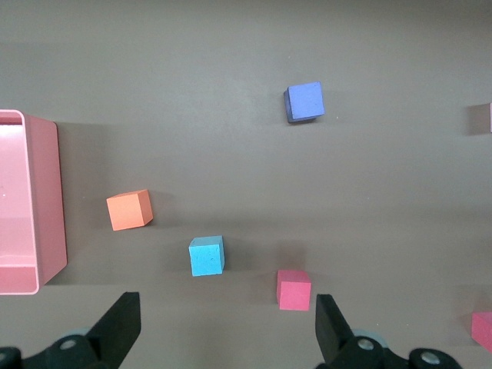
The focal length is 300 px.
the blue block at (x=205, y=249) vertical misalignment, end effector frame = Down: 8.9cm
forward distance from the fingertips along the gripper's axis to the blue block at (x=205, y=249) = 39.3cm
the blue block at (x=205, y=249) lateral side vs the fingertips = Left
